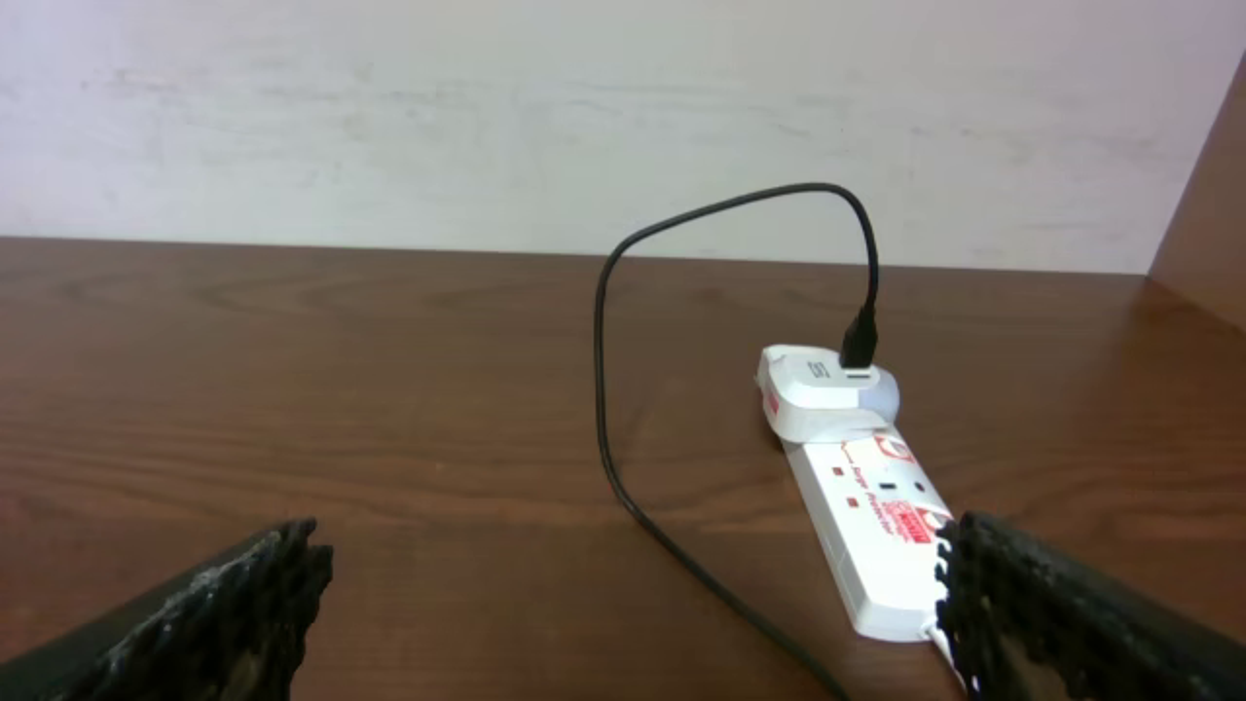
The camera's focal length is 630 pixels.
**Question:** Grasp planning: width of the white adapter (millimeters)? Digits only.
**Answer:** 61

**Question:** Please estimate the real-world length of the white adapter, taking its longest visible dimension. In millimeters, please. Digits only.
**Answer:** 161

